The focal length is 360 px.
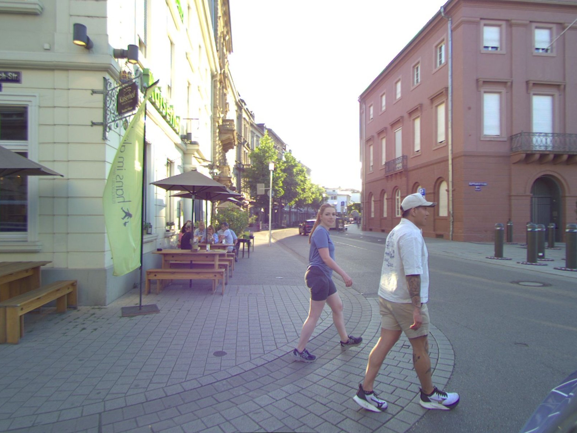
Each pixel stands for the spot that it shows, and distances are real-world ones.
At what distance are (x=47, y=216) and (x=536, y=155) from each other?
24.2m

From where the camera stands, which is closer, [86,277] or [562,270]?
[86,277]

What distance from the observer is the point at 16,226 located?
239 inches

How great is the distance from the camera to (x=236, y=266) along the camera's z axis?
11097 millimetres

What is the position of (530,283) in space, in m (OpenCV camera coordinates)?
(5.36, 1.43, 8.16)

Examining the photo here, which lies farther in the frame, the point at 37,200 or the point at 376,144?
the point at 376,144

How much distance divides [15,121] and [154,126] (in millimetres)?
2996

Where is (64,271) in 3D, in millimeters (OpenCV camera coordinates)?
(-3779, 895, 5907)

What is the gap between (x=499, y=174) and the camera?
71.2 feet

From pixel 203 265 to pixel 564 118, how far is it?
2436 centimetres

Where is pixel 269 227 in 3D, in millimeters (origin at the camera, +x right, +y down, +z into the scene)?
(-2789, 1527, 52407)

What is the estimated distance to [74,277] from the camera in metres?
5.92

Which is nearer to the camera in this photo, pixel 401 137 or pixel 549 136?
pixel 549 136

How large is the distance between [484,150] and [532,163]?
303 cm

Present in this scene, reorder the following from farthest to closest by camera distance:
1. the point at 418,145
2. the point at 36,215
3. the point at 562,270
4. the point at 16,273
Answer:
the point at 418,145, the point at 562,270, the point at 36,215, the point at 16,273

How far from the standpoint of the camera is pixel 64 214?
596 centimetres

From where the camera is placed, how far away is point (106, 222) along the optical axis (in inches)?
195

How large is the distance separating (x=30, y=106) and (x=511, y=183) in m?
23.7

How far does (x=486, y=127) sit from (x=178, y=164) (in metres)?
18.5

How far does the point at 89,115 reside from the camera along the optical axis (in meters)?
5.99

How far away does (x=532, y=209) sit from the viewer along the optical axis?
2177 cm

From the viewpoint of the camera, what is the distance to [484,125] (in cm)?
2163

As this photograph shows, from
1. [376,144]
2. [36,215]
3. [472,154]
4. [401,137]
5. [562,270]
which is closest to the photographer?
[36,215]
